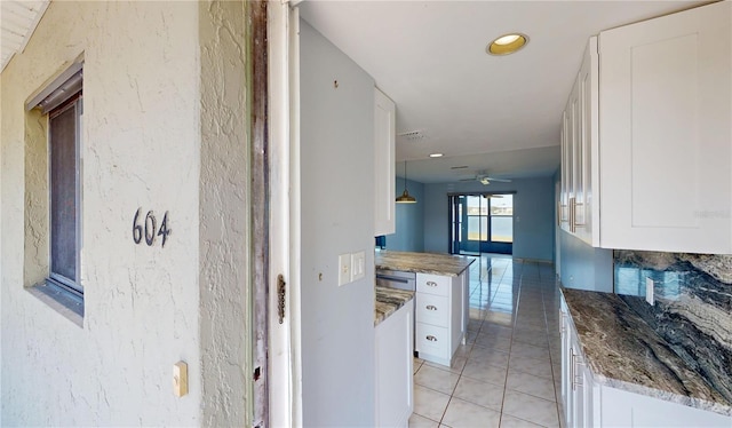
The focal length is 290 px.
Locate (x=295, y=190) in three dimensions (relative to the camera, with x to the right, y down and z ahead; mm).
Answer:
(-210, -70, 868)

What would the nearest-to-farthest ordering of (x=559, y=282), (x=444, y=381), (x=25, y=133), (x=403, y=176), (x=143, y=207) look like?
(x=143, y=207), (x=25, y=133), (x=444, y=381), (x=559, y=282), (x=403, y=176)

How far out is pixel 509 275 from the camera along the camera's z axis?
6.49m

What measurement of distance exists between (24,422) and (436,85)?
9.37ft

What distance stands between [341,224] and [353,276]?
0.25 meters

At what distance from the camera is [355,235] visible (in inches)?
52.6

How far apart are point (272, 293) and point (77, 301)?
123cm

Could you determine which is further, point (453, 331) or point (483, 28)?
point (453, 331)

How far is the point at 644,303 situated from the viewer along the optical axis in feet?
5.08

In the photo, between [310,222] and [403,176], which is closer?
[310,222]

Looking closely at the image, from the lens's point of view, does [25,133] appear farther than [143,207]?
Yes

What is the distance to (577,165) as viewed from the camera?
151 centimetres

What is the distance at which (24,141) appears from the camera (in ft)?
5.26

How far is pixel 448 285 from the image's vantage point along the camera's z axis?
2668 millimetres

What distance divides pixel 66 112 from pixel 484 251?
34.5 feet

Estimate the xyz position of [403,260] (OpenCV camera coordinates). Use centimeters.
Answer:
(41, 52, 323)

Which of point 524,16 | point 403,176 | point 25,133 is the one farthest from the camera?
point 403,176

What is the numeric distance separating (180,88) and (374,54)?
0.84 m

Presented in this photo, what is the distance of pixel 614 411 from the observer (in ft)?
3.30

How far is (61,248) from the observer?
1588 millimetres

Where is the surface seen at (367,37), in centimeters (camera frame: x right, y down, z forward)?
(1, -70, 115)

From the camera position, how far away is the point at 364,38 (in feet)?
3.78

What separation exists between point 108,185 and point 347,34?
988mm
